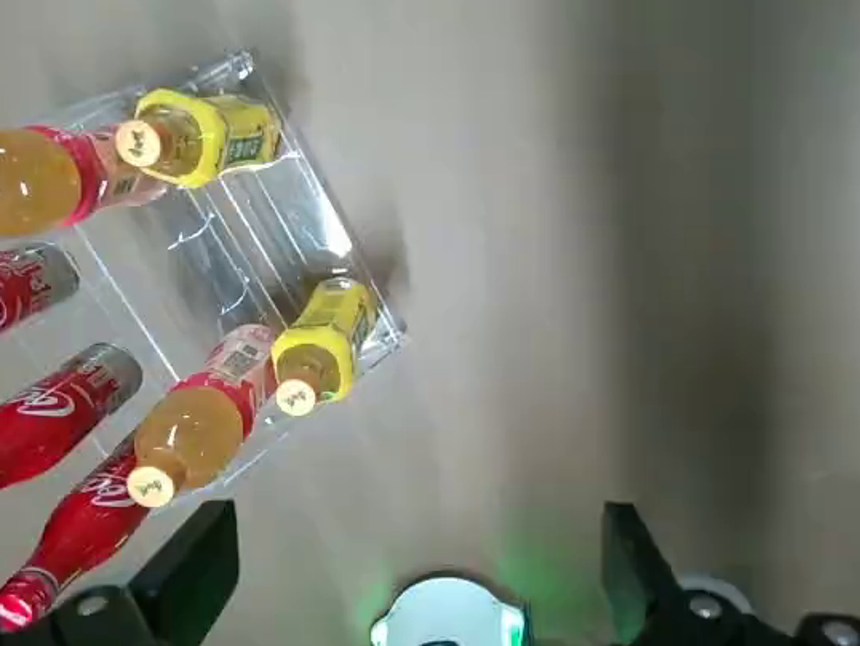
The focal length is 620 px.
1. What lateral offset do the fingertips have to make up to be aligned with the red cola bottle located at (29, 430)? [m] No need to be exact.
Close to 0.27m to the left.
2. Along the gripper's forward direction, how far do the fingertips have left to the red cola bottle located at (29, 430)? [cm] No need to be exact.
22cm from the fingertips.
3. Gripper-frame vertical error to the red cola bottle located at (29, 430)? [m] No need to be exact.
It's 0.05m down.
